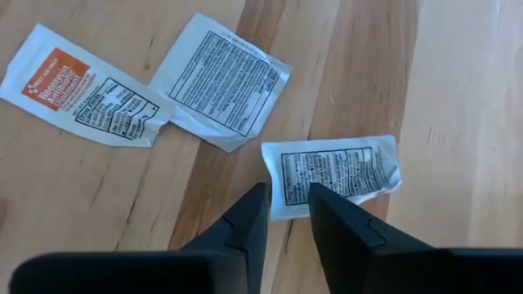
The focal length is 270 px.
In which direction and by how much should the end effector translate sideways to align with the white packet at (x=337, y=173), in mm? 20 to the right
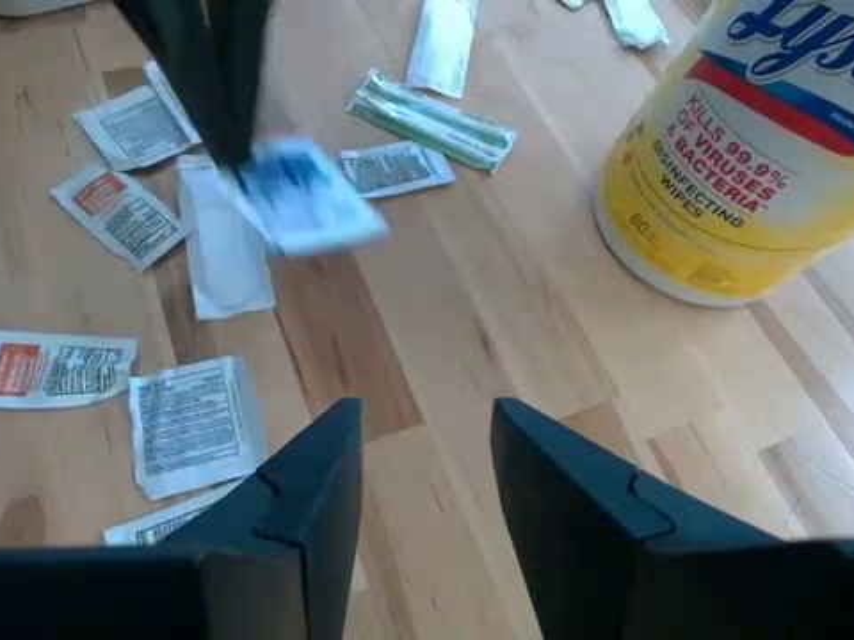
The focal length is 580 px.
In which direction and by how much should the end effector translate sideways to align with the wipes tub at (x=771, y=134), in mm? 125 to the right
